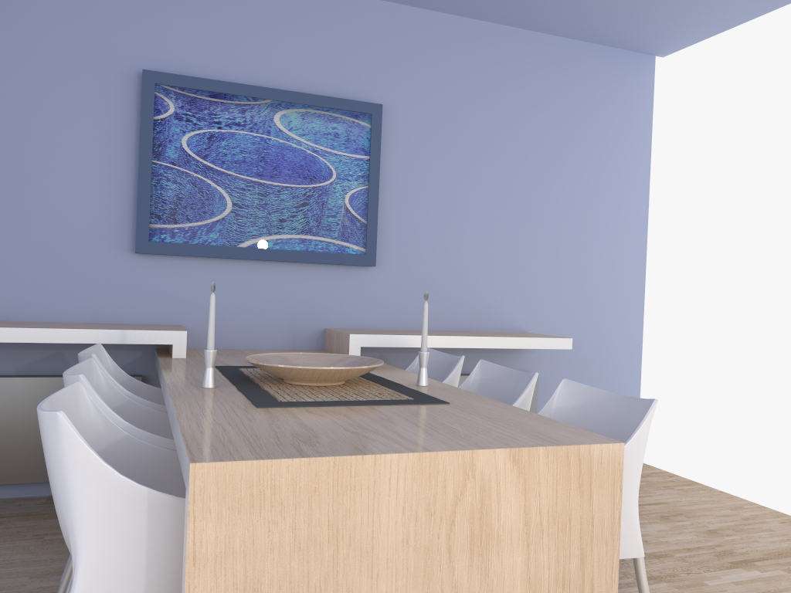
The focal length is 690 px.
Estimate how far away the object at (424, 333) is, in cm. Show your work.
Endpoints: (424, 293), (423, 386)
Physical span ~ 34.3 cm
Span in the image = sqrt((424 - 423)**2 + (386 - 293)**2) = 93 px
Depth = focal length * physical span / span in the image = 690 * 34.3 / 93 = 254.5 cm
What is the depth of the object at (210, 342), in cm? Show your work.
Endpoints: (214, 282), (208, 388)
Physical span ~ 34.8 cm
Span in the image = sqrt((214 - 208)**2 + (388 - 282)**2) = 106 px
Depth = focal length * physical span / span in the image = 690 * 34.8 / 106 = 226.5 cm
